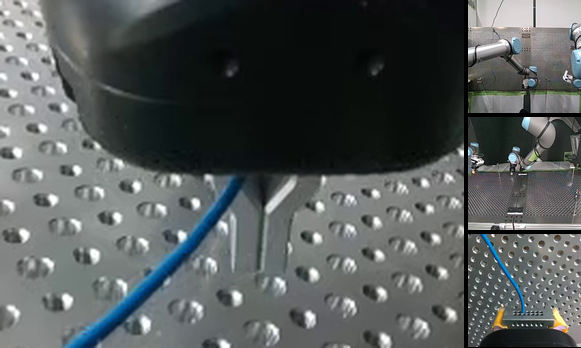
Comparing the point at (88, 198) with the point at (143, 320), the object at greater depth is the point at (88, 198).
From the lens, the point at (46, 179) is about 0.20 m away.
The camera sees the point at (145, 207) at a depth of 0.20 m.
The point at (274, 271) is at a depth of 0.18 m.
